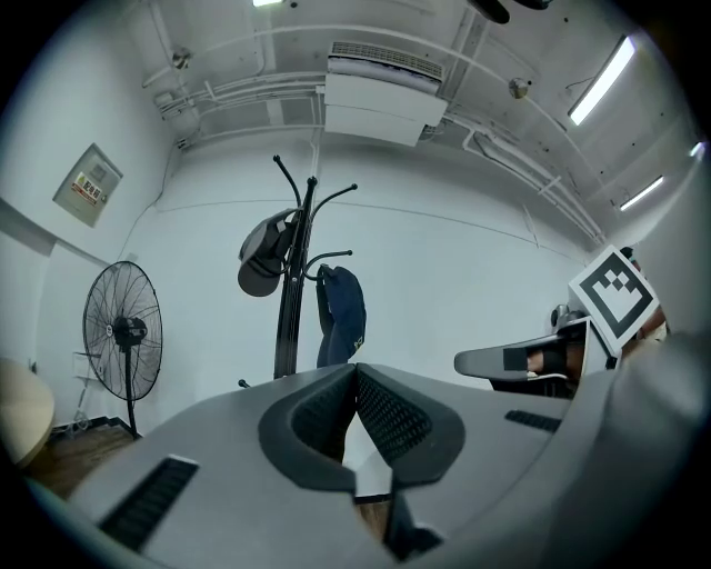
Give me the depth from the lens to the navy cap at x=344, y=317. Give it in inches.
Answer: Around 14.7 in
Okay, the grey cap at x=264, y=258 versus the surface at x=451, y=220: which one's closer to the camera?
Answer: The grey cap at x=264, y=258
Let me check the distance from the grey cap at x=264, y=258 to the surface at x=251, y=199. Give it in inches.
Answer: Around 43.6 in
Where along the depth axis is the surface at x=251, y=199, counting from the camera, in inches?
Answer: Around 45.3 in
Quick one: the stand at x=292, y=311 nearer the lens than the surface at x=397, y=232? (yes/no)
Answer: Yes
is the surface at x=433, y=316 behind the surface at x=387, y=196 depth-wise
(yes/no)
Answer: No
